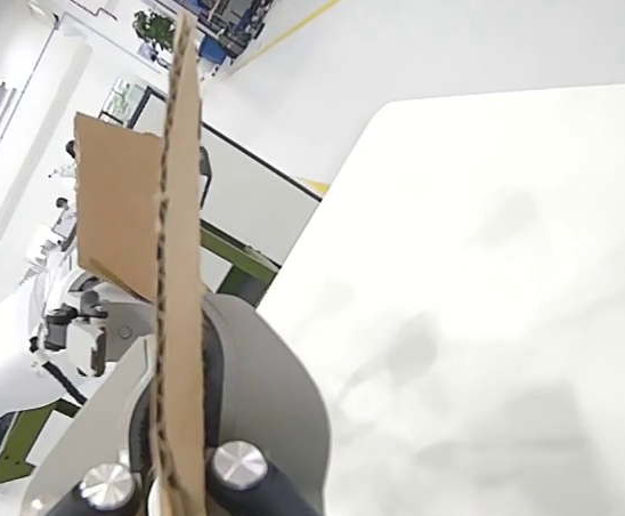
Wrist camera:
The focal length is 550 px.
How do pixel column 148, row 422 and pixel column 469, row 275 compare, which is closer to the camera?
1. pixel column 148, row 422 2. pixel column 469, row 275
1
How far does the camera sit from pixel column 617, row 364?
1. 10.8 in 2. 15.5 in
1
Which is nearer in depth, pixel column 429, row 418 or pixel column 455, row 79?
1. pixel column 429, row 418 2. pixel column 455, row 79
1
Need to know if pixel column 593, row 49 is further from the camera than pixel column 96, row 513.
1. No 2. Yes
2
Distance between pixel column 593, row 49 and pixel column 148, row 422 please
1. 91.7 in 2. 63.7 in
2
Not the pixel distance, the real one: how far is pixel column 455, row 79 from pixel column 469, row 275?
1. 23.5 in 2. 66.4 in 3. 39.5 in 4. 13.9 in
2
